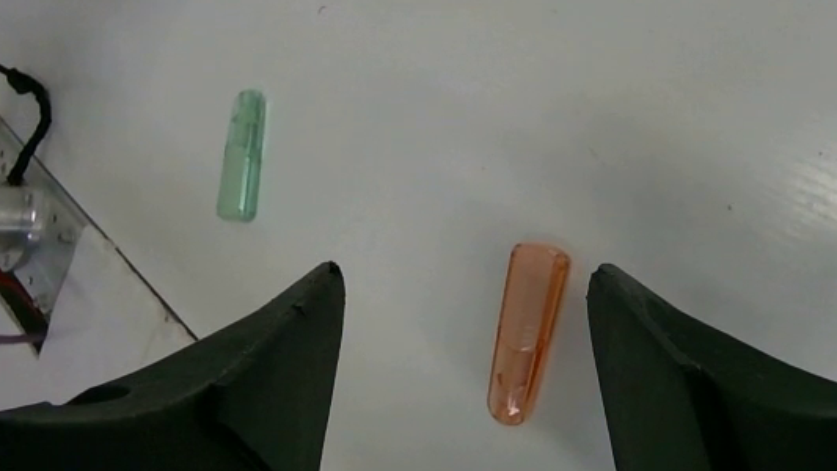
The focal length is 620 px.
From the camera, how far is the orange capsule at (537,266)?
28.2 centimetres
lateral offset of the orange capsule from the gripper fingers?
right by 3.1 centimetres
